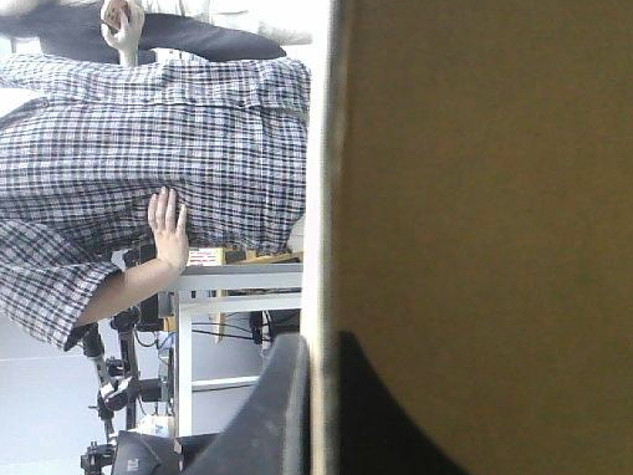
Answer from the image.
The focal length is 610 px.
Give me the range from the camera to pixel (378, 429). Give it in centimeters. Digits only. 8.3
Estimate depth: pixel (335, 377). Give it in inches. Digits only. 3.8
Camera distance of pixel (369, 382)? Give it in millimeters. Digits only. 95
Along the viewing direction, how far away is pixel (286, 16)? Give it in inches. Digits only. 69.8
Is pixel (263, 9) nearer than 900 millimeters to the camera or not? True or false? False.
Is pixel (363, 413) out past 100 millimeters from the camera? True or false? False.
